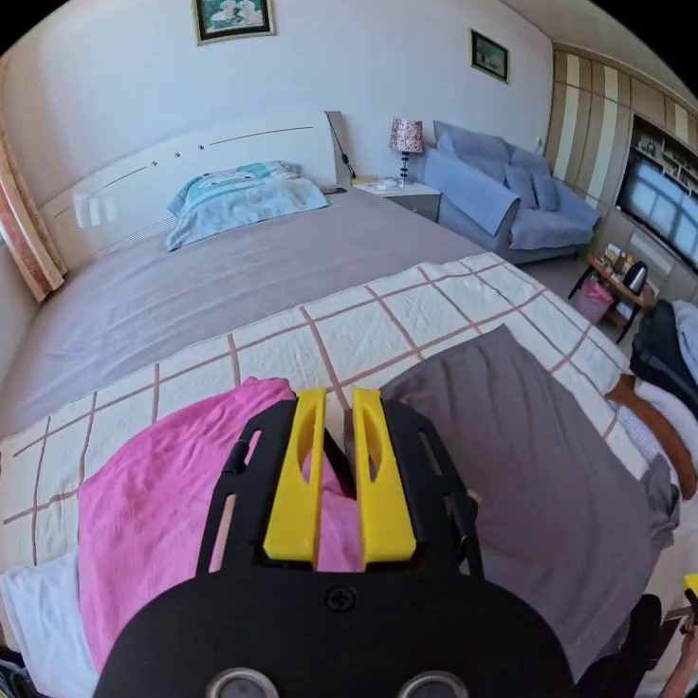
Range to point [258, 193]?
That's 49.9 inches.
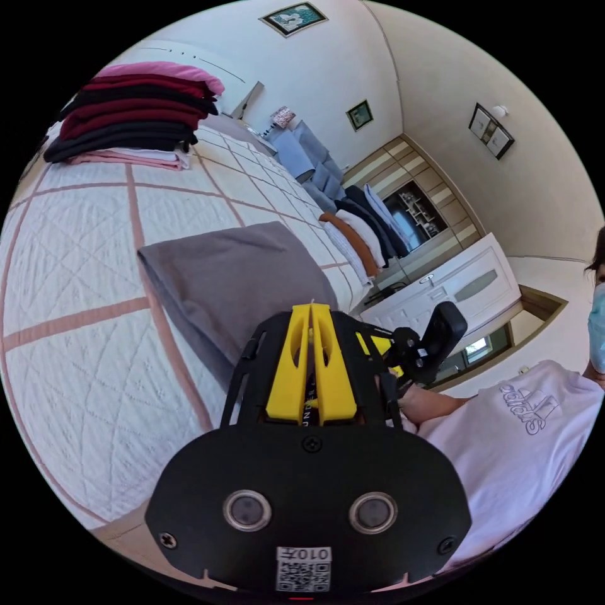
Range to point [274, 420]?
That's 2.4 inches.
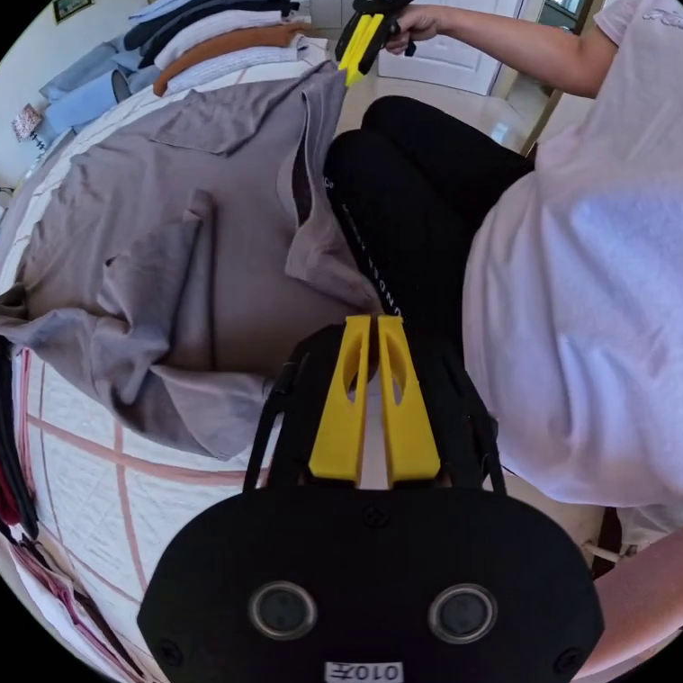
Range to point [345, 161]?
That's 13.4 inches.
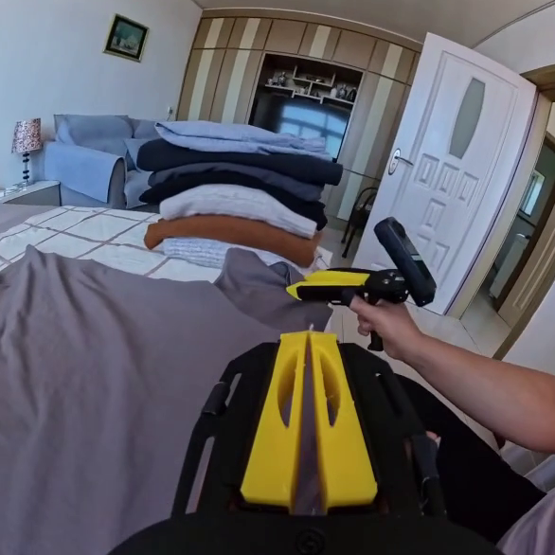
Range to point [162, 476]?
That's 7.3 inches.
